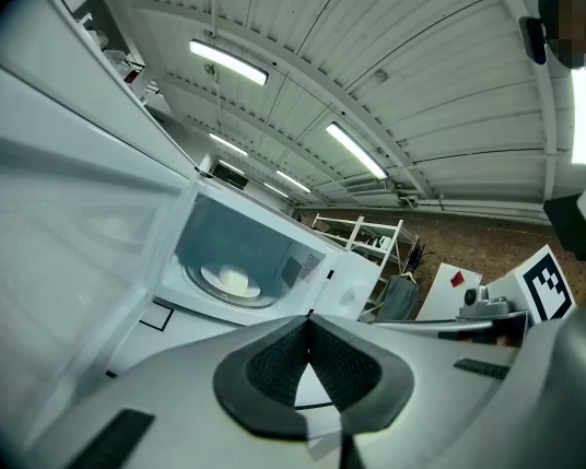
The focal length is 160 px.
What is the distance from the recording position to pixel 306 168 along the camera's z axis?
388.2cm

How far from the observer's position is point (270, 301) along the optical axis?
0.40 metres

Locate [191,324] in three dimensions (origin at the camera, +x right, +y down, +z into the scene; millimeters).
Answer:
(-186, 162, 256)

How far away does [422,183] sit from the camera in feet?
7.35

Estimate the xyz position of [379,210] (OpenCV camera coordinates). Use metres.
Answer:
(1.953, -0.549, 3.418)

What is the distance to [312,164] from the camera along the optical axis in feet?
11.55

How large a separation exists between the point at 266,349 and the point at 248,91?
3357 millimetres

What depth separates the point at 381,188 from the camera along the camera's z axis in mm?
2828

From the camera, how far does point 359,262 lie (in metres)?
0.34

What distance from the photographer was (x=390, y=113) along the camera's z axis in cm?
153.3

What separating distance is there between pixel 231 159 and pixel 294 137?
1.81 metres

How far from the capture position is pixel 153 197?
0.14m

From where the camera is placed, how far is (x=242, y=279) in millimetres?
370

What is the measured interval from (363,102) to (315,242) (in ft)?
7.30

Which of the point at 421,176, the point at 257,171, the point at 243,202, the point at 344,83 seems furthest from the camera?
the point at 257,171

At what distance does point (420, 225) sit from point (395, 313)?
65.17 inches

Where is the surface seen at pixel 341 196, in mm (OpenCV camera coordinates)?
(1254, -999, 4110)

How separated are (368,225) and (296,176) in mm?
2349

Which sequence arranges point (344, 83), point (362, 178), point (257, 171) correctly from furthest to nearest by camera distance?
point (257, 171) → point (362, 178) → point (344, 83)

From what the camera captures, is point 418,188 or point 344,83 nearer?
point 344,83

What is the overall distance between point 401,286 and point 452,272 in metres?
0.71

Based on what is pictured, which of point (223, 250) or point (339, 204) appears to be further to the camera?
point (339, 204)

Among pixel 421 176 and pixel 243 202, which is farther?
pixel 421 176
